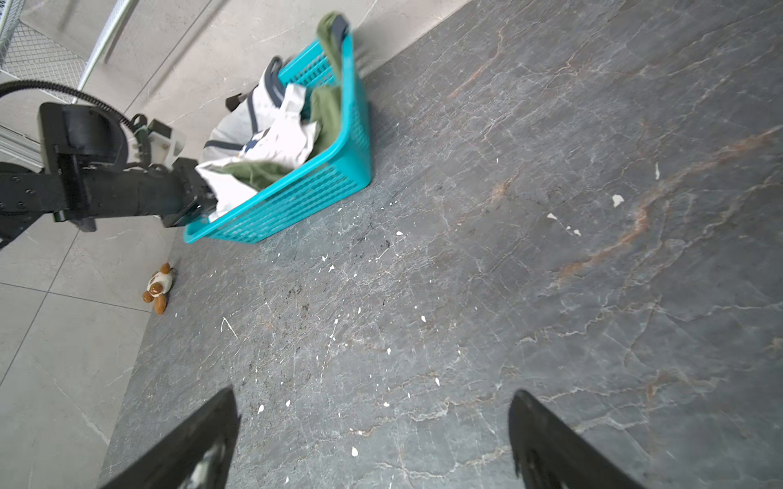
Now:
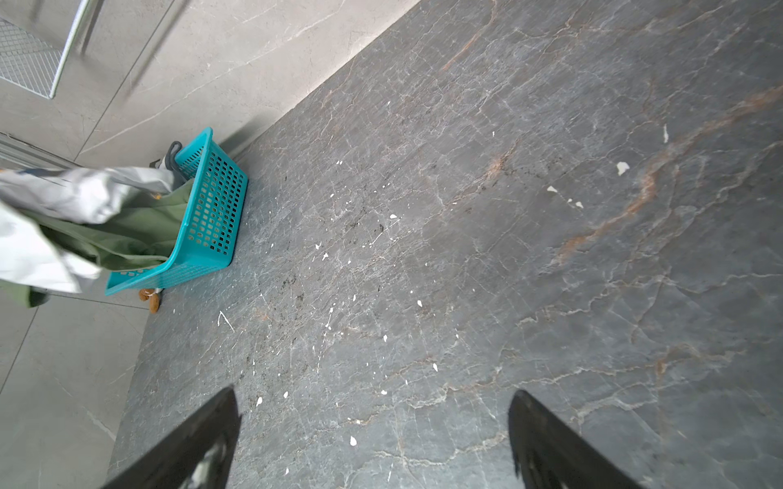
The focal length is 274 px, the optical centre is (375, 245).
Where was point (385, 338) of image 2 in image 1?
[389, 351]
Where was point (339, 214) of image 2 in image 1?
[346, 228]
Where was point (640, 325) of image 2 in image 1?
[632, 349]
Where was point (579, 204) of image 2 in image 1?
[577, 232]
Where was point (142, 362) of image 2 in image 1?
[141, 365]
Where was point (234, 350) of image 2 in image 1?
[237, 357]
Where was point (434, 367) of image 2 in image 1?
[437, 381]
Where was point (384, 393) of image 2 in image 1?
[387, 405]
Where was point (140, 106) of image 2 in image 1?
[155, 114]
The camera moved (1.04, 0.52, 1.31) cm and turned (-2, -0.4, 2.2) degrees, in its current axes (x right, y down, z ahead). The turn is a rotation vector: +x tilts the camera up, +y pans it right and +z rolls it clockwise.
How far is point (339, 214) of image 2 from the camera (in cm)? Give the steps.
Match in image 1: (346, 228)
Lens distortion: small
Corrected for the turn = (346, 228) rotated by (2, 0.4, -2.2) degrees = (347, 219)
Parallax in x = 347 − 339 = 8 px, too small to triangulate
Estimated depth ≈ 38.5 cm
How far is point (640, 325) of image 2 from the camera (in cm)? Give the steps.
Match in image 1: (632, 349)
Lens distortion: small
Corrected for the turn = (632, 349) rotated by (2, 0.4, -2.2) degrees = (636, 329)
Parallax in x = 636 − 640 = -4 px, too small to triangulate
Estimated depth ≈ 18.1 cm
